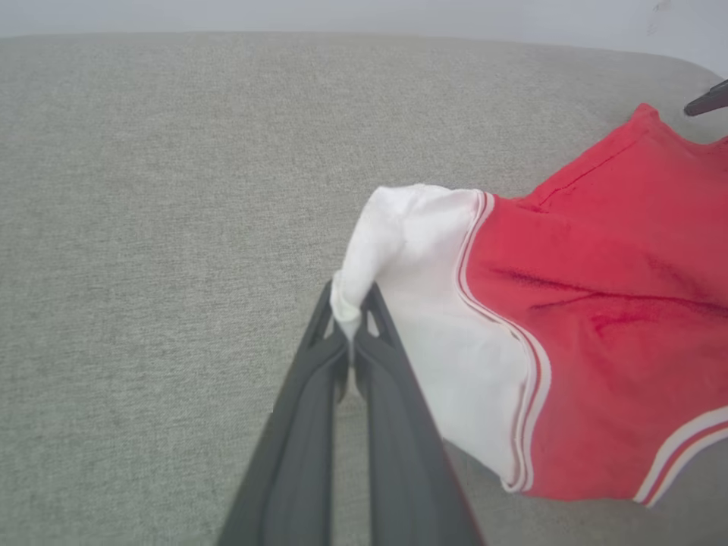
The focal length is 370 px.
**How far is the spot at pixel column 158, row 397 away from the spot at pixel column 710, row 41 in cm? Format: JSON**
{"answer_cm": 110.6}

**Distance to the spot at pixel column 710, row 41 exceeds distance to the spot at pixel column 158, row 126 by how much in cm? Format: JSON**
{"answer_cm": 43.7}

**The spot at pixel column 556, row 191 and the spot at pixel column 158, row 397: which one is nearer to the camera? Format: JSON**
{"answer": "spot at pixel column 158, row 397"}

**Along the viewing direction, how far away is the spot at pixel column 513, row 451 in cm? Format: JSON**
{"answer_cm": 15.5}

